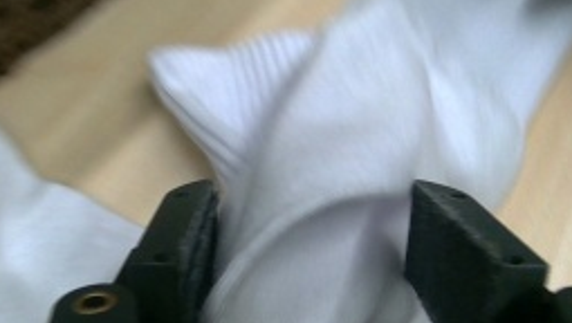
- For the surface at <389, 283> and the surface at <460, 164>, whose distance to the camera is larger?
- The surface at <460, 164>
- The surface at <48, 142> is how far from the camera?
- 6.0 inches
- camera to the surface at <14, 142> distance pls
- 6.0 inches
